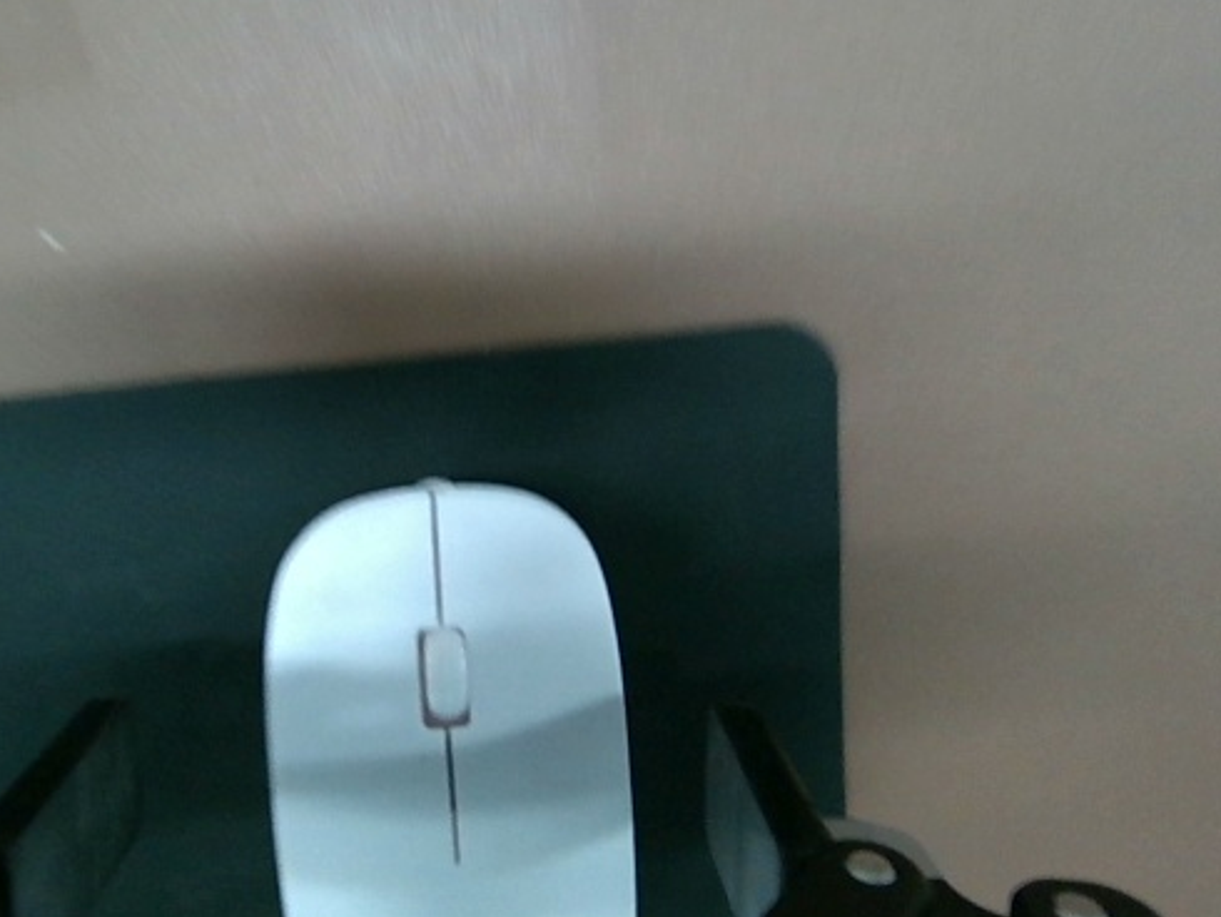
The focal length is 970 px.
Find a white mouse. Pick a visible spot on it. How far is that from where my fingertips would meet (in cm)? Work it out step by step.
Where the fingertips would meet: pixel (425, 727), depth ≈ 16.4 cm
White mouse: pixel (442, 669), depth ≈ 15.7 cm
Ahead = object depth − fingertip depth = 15.7 − 16.4 = -0.7 cm
Right of the fingertips ≈ 0.3 cm
Down from the fingertips ≈ -1.2 cm
Total distance = √(ahead² + right² + down²) = √((-0.7)² + 0.3² + (-1.2)²) = 1.4 cm
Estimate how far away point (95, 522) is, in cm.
16.3
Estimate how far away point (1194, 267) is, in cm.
16.4
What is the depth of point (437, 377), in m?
0.161
